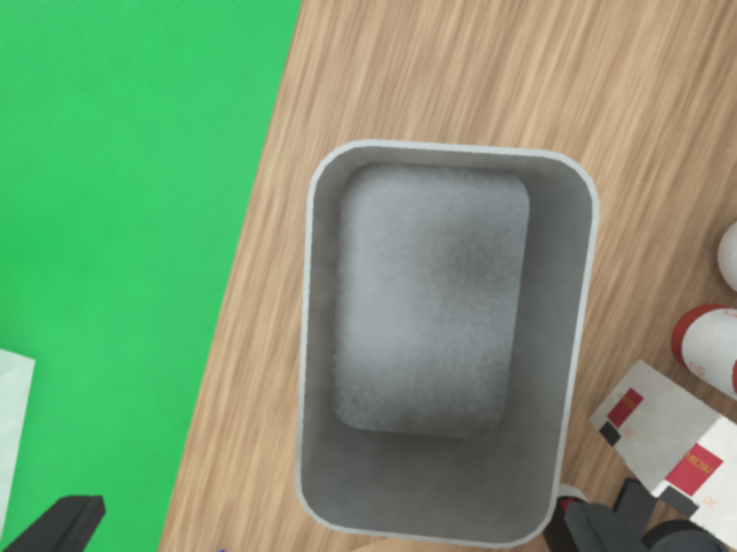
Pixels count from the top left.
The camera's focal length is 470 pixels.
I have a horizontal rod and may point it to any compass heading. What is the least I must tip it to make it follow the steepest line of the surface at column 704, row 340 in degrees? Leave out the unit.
90
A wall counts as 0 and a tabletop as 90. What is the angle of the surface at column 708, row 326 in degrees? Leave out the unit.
0
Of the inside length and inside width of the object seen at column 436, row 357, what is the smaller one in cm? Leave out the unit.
14
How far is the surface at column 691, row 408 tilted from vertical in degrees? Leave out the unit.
0
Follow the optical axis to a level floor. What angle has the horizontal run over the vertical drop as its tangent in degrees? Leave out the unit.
11
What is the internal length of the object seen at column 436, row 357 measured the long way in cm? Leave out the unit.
21
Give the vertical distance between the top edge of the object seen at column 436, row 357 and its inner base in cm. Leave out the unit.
12
